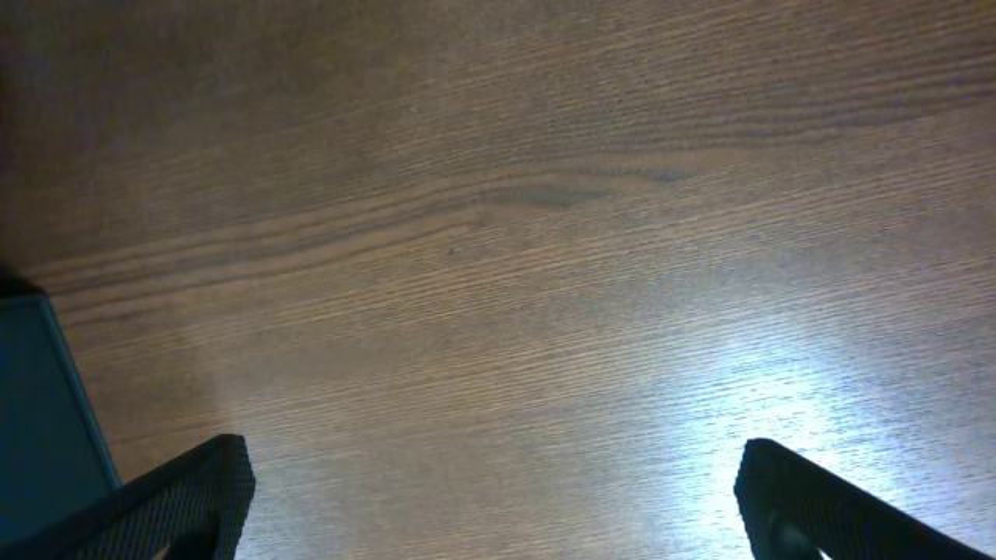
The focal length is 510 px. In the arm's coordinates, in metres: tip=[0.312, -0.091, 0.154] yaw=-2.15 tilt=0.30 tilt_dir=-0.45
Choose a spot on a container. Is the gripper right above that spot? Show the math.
Container: pixel (45, 406)
Spot straight below the gripper: (508, 304)
Gap right in the image ≈ -0.232 m
Gap up in the image ≈ -0.050 m
Image right, in the arm's axes = (cos(yaw), sin(yaw)) = (cos(-2.15), sin(-2.15)) = (-0.547, -0.837)
Image up, in the arm's axes = (-sin(yaw), cos(yaw)) = (0.837, -0.547)
Move = gap right × image right + gap up × image up = -0.232 × (-0.547, -0.837) + (-0.050) × (0.837, -0.547) = (0.085, 0.222) m
New position = tip + move = (0.312, -0.091) + (0.085, 0.222) = (0.397, 0.131) m
Distance to move = √(0.085² + 0.222²) = 0.238 m
Lined up (within 0.02 m)? 0.238 ≥ 0.02, so no
